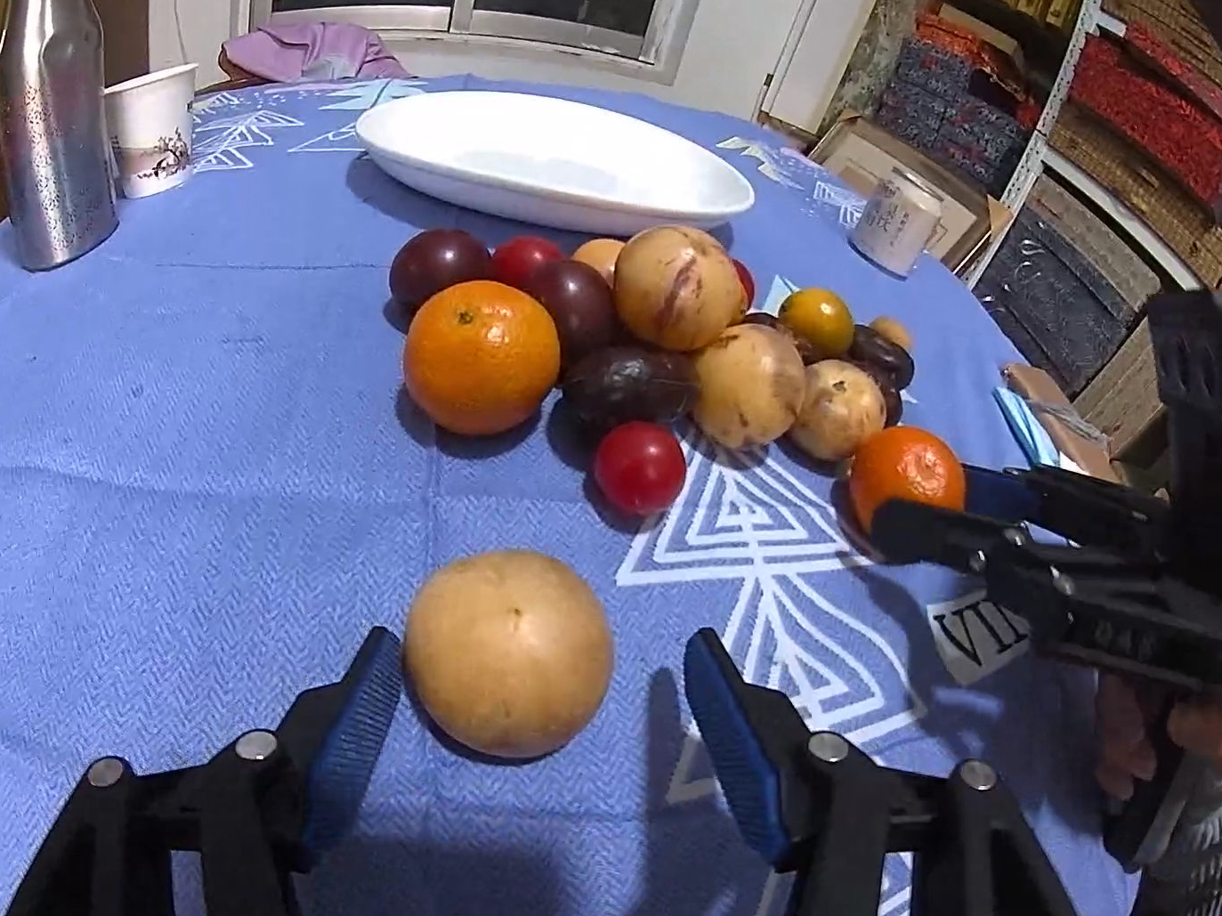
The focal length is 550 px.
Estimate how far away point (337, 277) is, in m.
0.213
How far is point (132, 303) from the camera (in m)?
0.183
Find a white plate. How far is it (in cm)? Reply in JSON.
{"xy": [557, 163], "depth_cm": 33.2}
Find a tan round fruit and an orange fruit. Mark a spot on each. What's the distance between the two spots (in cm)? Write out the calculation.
Tan round fruit: pixel (507, 649), depth ~ 10.2 cm
Orange fruit: pixel (483, 348), depth ~ 14.5 cm
Difference across the image ~ 7.1 cm
Depth difference = 14.5 - 10.2 = 4.3 cm
Straight-line distance = sqrt(difference across the image**2 + depth difference**2) = sqrt(7.1**2 + 4.3**2) = 8.3 cm
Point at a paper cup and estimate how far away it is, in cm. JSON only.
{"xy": [147, 171], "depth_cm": 23.7}
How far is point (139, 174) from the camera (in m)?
0.236
